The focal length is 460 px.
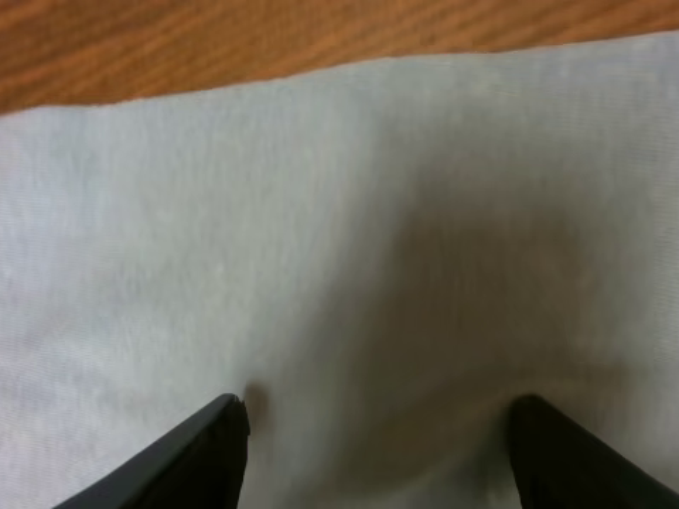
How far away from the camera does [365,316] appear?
4.01 inches

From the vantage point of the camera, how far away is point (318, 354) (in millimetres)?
105

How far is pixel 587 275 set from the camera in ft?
0.297

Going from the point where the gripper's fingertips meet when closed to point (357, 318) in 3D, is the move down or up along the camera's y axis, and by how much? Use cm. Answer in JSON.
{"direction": "up", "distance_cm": 2.0}

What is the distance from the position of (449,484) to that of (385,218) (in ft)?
0.197

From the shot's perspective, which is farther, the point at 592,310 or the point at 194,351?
the point at 194,351

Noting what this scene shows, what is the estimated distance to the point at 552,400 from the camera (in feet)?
0.305

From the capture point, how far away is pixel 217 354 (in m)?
0.110

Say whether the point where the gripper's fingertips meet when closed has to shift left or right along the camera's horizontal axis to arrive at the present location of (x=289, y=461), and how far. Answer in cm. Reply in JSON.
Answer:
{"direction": "left", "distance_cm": 1.9}

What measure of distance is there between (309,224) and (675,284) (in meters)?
0.077

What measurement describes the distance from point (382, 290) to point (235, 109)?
5.3 centimetres

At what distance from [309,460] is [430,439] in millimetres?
29

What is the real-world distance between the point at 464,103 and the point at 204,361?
0.083 m

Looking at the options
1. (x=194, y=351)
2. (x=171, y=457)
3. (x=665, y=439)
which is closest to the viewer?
(x=171, y=457)

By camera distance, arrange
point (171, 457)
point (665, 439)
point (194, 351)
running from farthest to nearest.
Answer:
1. point (194, 351)
2. point (665, 439)
3. point (171, 457)

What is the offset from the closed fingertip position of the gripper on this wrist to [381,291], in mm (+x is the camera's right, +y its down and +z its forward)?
(1, -26, 6)

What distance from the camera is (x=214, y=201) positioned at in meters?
0.109

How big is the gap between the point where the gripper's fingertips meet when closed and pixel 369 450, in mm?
12

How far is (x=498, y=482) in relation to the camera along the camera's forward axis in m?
0.096

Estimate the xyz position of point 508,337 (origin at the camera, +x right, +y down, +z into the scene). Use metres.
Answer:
(0.036, 0.018, 0.095)

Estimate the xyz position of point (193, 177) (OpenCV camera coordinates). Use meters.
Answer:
(-0.034, -0.018, 0.110)

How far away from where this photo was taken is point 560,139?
0.091m

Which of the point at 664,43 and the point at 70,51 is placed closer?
the point at 664,43

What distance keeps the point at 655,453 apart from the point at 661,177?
0.186ft

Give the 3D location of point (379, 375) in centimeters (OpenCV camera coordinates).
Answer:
(0.9, 2.7, 10.1)

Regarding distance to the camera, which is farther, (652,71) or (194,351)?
(194,351)

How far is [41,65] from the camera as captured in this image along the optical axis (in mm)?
119
